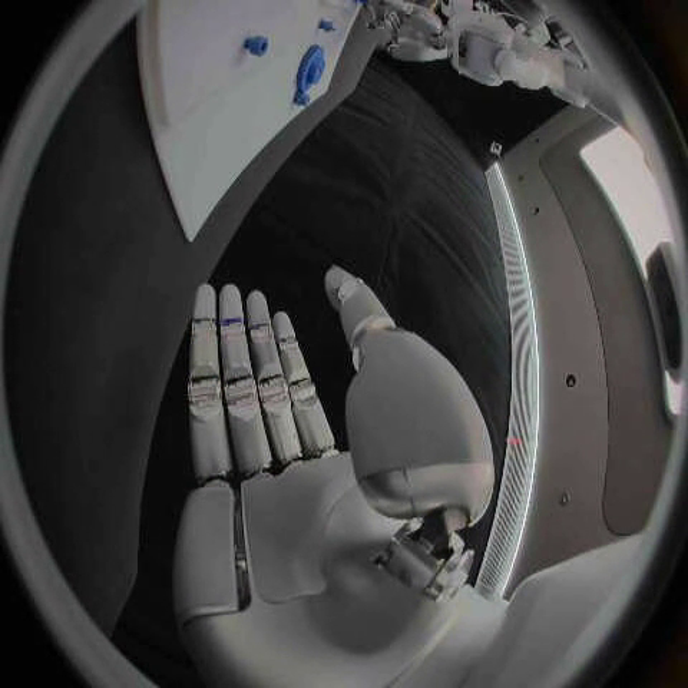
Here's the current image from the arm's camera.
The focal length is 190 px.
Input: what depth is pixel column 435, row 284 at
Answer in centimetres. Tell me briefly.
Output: 109.5 cm or so.
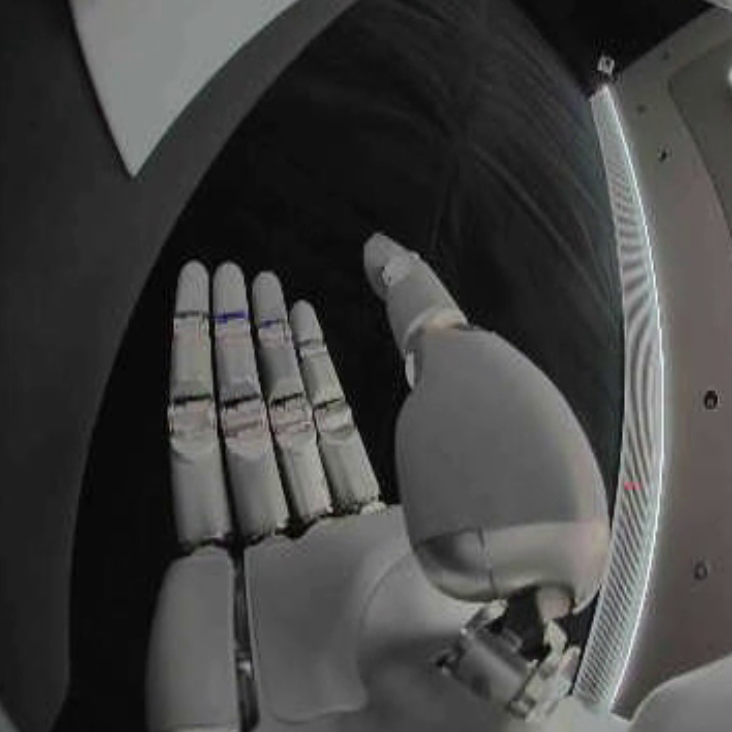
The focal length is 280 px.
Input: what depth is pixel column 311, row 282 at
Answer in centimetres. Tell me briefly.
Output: 66.3 cm or so.
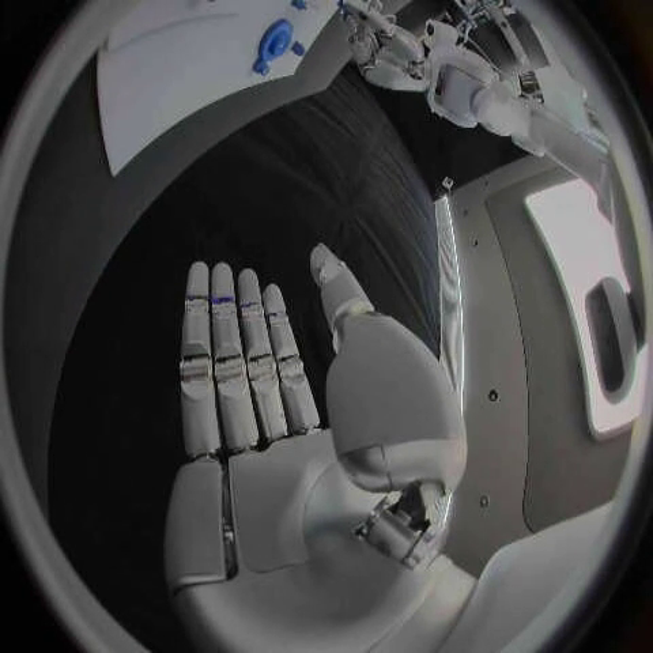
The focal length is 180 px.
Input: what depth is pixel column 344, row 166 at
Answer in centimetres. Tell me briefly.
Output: 116.9 cm or so.
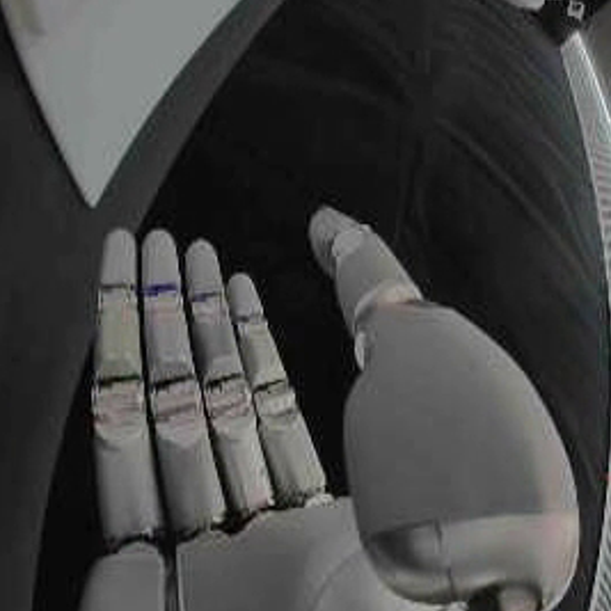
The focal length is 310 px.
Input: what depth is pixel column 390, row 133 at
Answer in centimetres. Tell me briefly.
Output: 96.9 cm or so.
